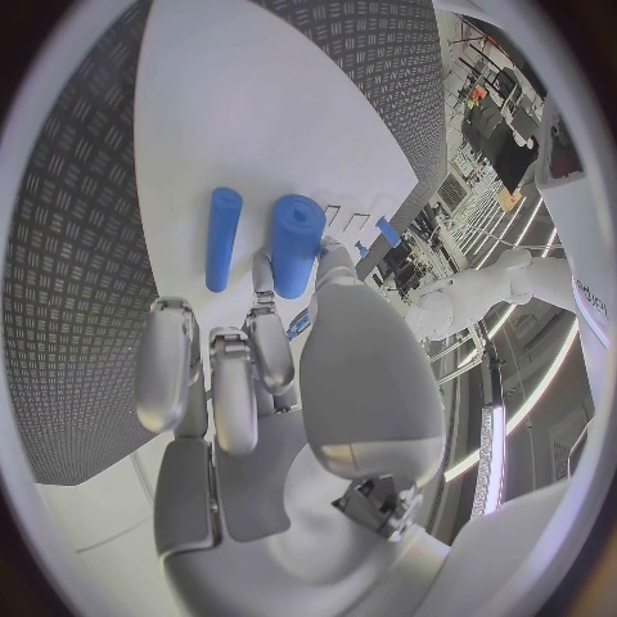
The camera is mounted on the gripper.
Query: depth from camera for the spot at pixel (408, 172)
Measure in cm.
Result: 19.9 cm
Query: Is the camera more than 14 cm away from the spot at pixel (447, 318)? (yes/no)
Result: yes
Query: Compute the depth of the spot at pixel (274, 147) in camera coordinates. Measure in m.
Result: 0.072 m
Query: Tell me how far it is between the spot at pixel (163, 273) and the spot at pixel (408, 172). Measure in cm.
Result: 30.1 cm
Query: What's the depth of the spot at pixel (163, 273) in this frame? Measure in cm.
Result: 7.7 cm
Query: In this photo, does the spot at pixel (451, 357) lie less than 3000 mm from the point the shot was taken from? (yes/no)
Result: yes
